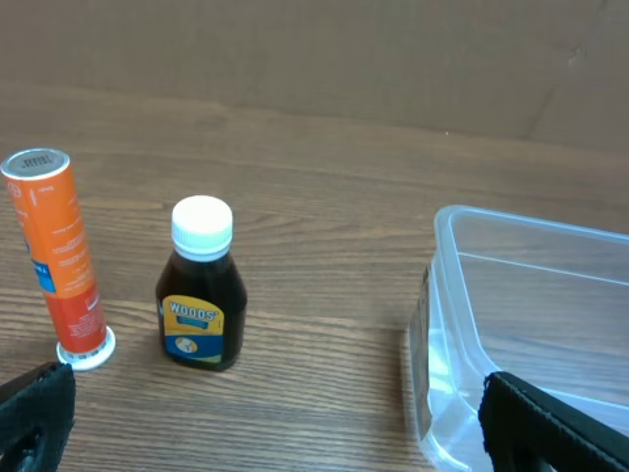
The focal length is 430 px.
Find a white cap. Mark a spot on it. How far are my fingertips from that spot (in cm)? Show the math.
Where the fingertips would meet: pixel (272, 387), depth ≈ 9.5 cm
White cap: pixel (203, 220), depth ≈ 20.4 cm
Ahead = object depth - fingertip depth = 20.4 - 9.5 = 10.9 cm
Right of the fingertips ≈ -3.4 cm
Down from the fingertips ≈ -4.1 cm
Total distance = √(ahead² + right² + down²) = √(10.9² + (-3.4)² + (-4.1)²) = 12.1 cm
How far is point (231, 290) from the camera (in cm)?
22.9
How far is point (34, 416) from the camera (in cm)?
8.1
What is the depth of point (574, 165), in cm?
56.3
